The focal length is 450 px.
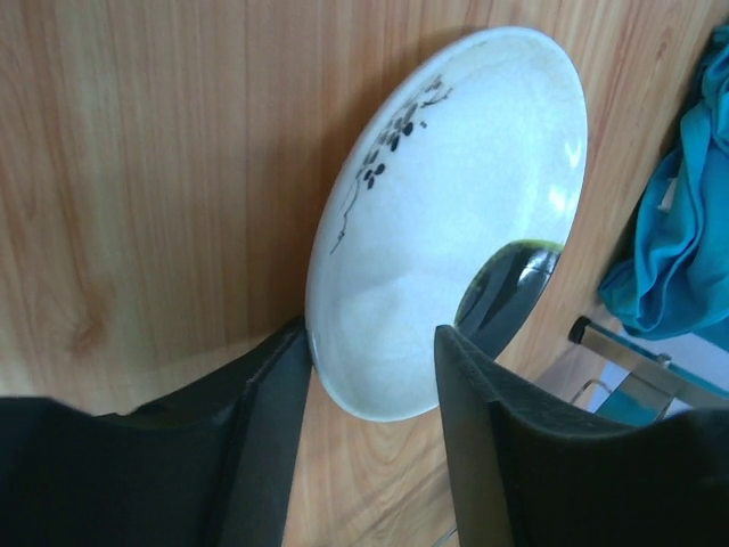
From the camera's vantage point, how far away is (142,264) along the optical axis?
0.107 meters

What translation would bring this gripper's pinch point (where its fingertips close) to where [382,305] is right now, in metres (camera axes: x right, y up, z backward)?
(0.005, 0.008, -0.011)

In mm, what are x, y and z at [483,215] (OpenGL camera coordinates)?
(45, 25, -178)

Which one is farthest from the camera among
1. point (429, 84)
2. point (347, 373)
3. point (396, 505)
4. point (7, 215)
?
point (396, 505)

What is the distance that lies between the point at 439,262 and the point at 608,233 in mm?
202

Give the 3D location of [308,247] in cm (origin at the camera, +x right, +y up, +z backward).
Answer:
(-2.0, 0.9, -13.8)

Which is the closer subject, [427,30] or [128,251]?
[128,251]

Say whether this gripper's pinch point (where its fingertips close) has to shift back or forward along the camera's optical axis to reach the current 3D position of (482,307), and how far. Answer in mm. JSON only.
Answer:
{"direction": "forward", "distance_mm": 53}

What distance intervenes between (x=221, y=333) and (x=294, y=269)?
0.029 metres

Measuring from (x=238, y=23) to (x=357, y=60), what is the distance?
0.035 metres

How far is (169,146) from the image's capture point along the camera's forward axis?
0.100 m

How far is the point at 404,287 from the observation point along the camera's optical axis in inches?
6.48

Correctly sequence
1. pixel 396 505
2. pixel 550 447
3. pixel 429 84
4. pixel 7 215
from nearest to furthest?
pixel 550 447 < pixel 7 215 < pixel 429 84 < pixel 396 505

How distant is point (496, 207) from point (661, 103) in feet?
0.603

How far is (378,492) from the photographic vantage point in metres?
0.242

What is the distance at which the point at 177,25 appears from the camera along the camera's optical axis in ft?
0.300

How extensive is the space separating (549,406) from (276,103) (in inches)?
3.69

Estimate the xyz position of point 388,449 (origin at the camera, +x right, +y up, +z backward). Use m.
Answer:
(0.009, -0.089, -0.229)

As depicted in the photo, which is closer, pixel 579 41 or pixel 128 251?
pixel 128 251

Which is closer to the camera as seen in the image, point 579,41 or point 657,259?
point 579,41

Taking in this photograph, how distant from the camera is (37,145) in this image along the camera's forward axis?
3.33 inches

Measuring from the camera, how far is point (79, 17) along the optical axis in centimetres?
8.1

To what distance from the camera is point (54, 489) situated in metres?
0.037

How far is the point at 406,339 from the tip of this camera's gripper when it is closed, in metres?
0.030

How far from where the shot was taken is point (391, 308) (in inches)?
6.45

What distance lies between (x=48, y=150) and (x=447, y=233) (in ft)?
0.404

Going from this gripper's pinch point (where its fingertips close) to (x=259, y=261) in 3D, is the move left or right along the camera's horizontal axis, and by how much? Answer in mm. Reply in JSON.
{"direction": "left", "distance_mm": 32}
